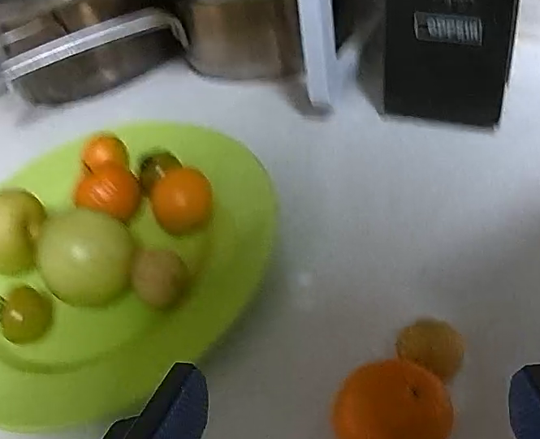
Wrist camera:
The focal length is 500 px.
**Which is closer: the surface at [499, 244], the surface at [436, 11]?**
the surface at [499, 244]

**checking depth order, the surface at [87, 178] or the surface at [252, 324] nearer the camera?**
the surface at [252, 324]

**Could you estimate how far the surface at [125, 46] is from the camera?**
approximately 409 mm

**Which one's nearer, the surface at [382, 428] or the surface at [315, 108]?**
the surface at [382, 428]

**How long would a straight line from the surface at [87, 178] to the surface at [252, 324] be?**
approximately 125 mm

